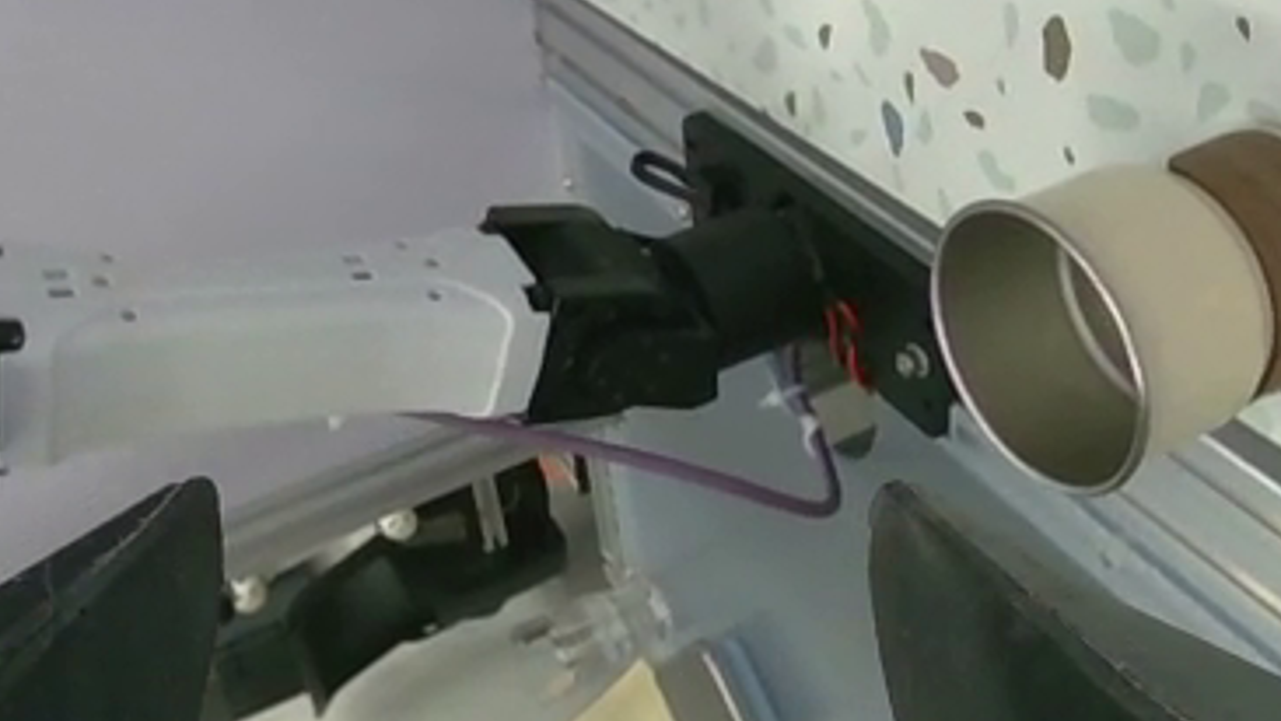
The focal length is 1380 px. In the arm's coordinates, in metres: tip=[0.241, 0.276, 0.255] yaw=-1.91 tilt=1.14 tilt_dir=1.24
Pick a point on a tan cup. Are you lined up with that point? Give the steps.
Tan cup: pixel (1114, 309)
Spot straight below the gripper: right of the image
Offset right in the image ≈ -0.054 m
Offset up in the image ≈ -0.107 m
Image right, in the arm's axes = (cos(yaw), sin(yaw)) = (cos(-1.91), sin(-1.91)) = (-0.333, -0.943)
Image up, in the arm's axes = (-sin(yaw), cos(yaw)) = (0.943, -0.333)
Move = offset right × image right + offset up × image up = -0.054 × (-0.333, -0.943) + (-0.107) × (0.943, -0.333) = (-0.083, 0.087) m
Goal = tip + move = (0.241, 0.276) + (-0.083, 0.087) = (0.158, 0.363) m
Length of the move = √((-0.083)² + 0.087²) = 0.120 m
Lined up (within 0.02 m)? 0.120 ≥ 0.02, so no
